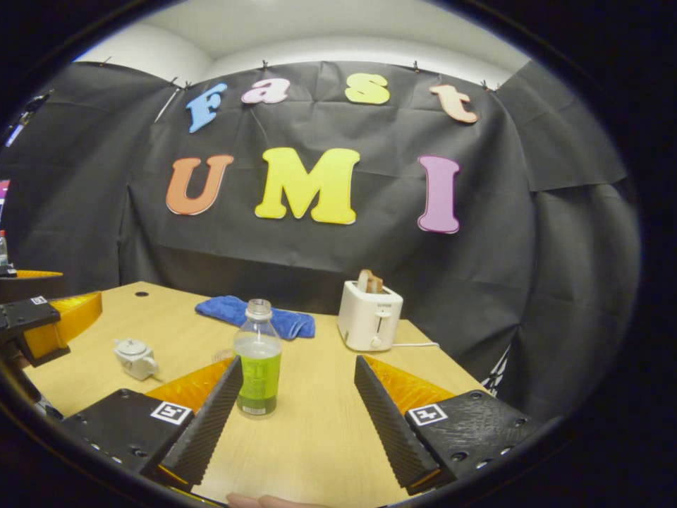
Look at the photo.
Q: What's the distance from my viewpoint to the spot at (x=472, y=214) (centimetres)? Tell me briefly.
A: That's 62.2 centimetres.
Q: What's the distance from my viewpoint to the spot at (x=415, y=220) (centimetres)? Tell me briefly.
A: That's 66.0 centimetres.
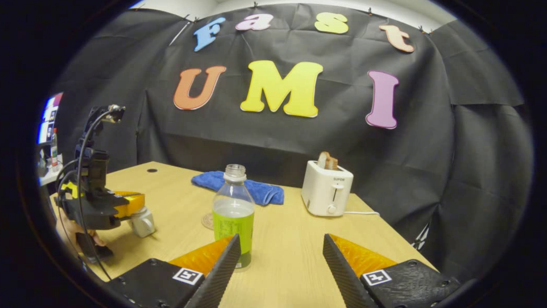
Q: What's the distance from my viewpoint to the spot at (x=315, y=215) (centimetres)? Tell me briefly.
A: That's 47.5 centimetres.
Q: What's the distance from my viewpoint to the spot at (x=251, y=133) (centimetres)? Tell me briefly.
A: That's 71.1 centimetres.
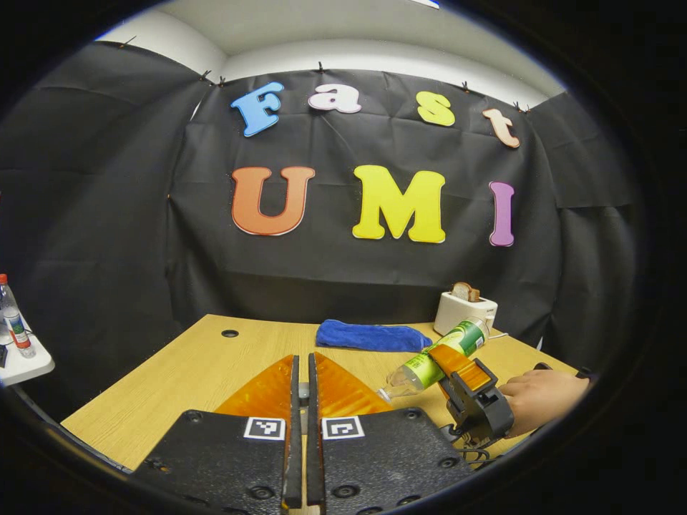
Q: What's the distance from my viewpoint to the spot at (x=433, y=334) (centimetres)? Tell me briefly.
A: That's 67.8 centimetres.
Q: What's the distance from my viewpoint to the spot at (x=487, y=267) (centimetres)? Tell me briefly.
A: That's 74.6 centimetres.
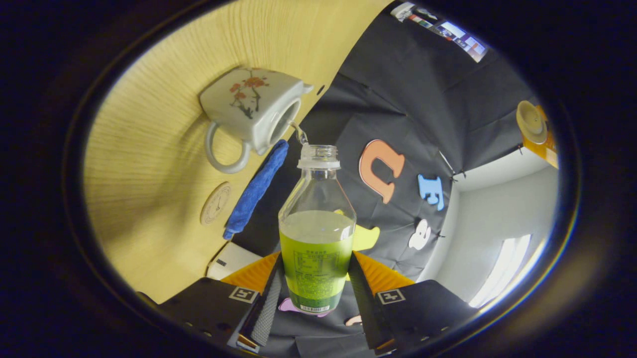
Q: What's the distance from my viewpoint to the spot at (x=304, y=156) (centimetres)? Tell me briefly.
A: That's 12.0 centimetres.
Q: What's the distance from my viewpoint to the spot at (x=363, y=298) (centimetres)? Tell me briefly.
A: That's 7.4 centimetres.
